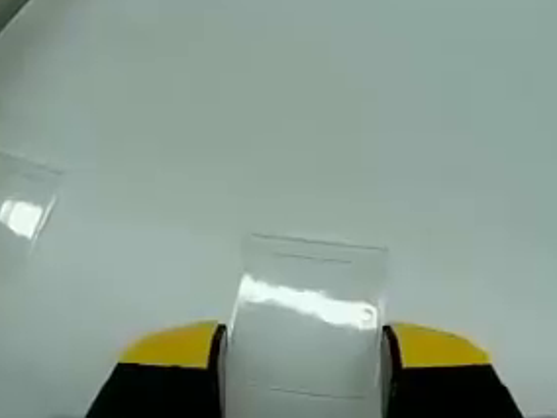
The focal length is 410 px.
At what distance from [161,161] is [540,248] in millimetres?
153

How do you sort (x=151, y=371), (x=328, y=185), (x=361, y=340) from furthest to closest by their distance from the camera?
(x=328, y=185)
(x=361, y=340)
(x=151, y=371)

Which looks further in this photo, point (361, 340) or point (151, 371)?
point (361, 340)

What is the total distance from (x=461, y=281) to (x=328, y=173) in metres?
0.064

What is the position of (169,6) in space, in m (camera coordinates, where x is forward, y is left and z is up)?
(0.208, 0.063, 0.112)

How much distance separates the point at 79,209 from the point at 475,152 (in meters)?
0.163

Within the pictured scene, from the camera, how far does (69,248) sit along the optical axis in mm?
147

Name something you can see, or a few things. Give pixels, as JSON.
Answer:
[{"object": "clear divider", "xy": [308, 297]}]

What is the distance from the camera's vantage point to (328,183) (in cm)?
15.4

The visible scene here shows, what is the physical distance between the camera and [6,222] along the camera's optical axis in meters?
0.153

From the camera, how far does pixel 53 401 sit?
121mm

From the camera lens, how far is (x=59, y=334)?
13.2 centimetres

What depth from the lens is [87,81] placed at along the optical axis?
18.6 cm

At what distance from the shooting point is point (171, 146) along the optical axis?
165 millimetres

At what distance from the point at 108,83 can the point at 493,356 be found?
0.201 metres

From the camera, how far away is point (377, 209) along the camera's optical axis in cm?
14.8

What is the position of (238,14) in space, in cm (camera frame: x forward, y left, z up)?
(20.0, 2.2, 10.1)
